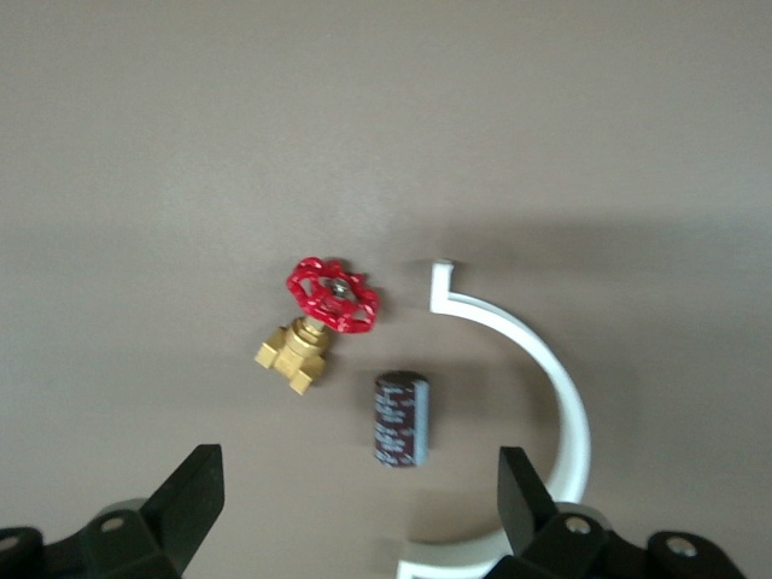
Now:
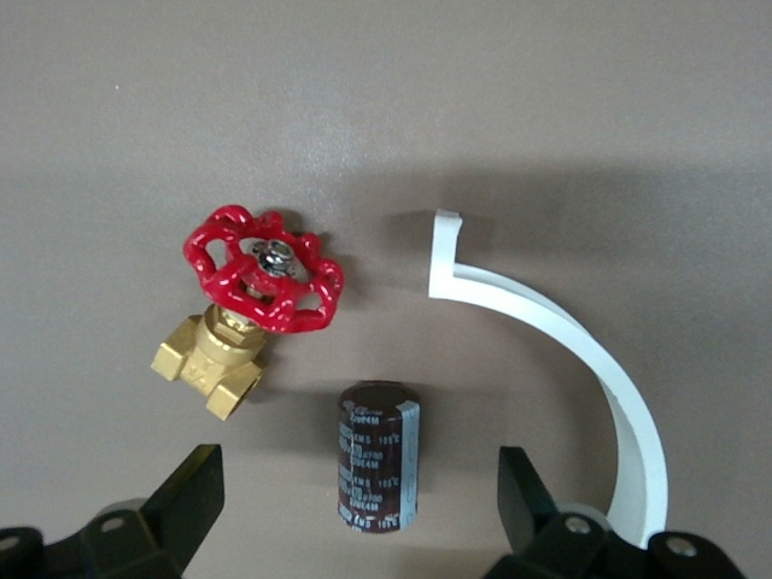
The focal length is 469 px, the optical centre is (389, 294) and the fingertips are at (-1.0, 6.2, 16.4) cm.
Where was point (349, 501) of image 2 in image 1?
[381, 445]
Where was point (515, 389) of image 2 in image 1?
[491, 374]
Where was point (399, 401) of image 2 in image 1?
[414, 379]
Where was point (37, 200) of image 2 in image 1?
[177, 252]
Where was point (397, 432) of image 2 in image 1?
[413, 399]
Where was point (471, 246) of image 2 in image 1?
[459, 281]
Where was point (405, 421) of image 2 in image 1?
[419, 393]
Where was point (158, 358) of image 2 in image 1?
[260, 353]
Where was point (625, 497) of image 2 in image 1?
[564, 452]
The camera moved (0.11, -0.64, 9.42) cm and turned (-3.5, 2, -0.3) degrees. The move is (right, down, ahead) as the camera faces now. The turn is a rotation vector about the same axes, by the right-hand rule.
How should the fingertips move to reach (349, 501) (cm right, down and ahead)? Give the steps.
Same point in image 1: (381, 445)
Lens distortion: small
Corrected for the turn = (381, 445) rotated by (3.5, -2, 0.3) degrees = (364, 414)
Shift in y = 414 - 501 = -87 px
Pixels from centre = 414 - 294 = 120 px
Depth = (focal length * move down - pixels from centre * move ahead) / shift = (469 * (-0.64) - 120 * 9.42) / (-87) = (-300.16 - 1130.4) / (-87) = -1430.56 / (-87) = 16.4 cm
Right of the camera = (x - centre x) * depth / focal length = (349 - 389) * 16.4 / 469 = -1.4 cm
Down from the camera = (y - centre y) * depth / focal length = (501 - 294) * 16.4 / 469 = 7.2 cm
From the fingertips = (right, down, depth) - fingertips = (-1.4, 7.2, 16.4) - (-1.0, 6.2, 16.4) = (-0.4, 1.0, 0.0) cm
Would closing now pinch that exact spot? maybe
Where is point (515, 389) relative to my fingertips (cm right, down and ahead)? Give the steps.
Same point in image 1: (491, 374)
Lens distortion: small
Corrected for the turn = (491, 374) rotated by (3.5, -2, 0.3) degrees = (473, 345)
Shift in y = 345 - 389 = -44 px
Pixels from centre = 345 - 294 = 51 px
Depth = (focal length * move down - pixels from centre * move ahead) / shift = (469 * (-0.64) - 51 * 9.42) / (-44) = (-300.16 - 480.42) / (-44) = -780.58 / (-44) = 17.7 cm
Right of the camera = (x - centre x) * depth / focal length = (515 - 389) * 17.7 / 469 = 4.8 cm
Down from the camera = (y - centre y) * depth / focal length = (389 - 294) * 17.7 / 469 = 3.6 cm
From the fingertips = (right, down, depth) - fingertips = (4.8, 3.6, 17.7) - (-1.0, 6.2, 16.4) = (5.8, -2.6, 1.3) cm
Would closing now pinch that exact spot? no
